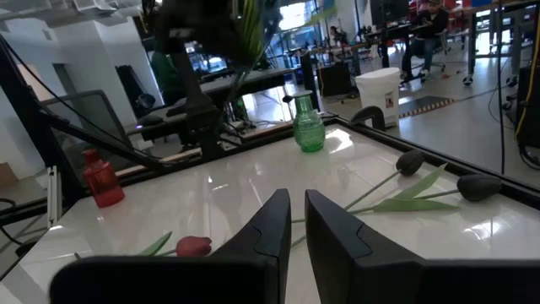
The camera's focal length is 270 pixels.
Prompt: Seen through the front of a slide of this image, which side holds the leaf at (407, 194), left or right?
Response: right

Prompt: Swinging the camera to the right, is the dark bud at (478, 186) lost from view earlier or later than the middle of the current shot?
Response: later

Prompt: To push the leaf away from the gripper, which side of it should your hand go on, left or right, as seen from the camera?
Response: left

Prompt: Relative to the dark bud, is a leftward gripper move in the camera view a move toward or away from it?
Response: away from

